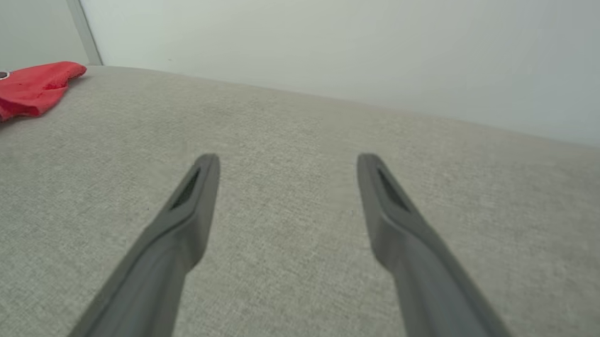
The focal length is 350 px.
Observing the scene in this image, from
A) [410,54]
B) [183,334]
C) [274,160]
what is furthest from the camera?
[410,54]

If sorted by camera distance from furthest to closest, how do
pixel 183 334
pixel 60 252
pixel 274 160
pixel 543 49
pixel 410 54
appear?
pixel 410 54 → pixel 543 49 → pixel 274 160 → pixel 60 252 → pixel 183 334

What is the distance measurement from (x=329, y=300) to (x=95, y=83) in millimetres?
438

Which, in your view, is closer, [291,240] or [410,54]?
[291,240]

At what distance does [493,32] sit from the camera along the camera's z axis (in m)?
0.43

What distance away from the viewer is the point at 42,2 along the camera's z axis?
2.324 feet

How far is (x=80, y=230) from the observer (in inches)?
8.30

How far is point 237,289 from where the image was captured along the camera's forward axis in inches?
6.83

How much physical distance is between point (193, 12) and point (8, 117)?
0.40 metres

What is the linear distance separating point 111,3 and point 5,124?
52.6cm

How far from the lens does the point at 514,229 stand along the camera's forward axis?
201 mm

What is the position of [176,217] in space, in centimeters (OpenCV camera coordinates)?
(-2.9, 1.2, 8.2)

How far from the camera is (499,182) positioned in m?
0.24

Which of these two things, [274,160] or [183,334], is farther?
[274,160]

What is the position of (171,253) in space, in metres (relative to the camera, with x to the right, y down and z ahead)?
(-0.028, 0.018, 0.075)

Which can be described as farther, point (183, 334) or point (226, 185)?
point (226, 185)

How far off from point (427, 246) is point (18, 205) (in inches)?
10.80

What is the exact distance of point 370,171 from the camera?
0.315 feet

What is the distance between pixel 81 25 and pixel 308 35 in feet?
2.05

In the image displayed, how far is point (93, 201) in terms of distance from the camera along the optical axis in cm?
23.2

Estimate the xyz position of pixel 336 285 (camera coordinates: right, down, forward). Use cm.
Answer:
(1.8, 5.7, 17.4)

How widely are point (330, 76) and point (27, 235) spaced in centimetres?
46.8

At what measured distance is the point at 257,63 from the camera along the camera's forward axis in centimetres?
62.9
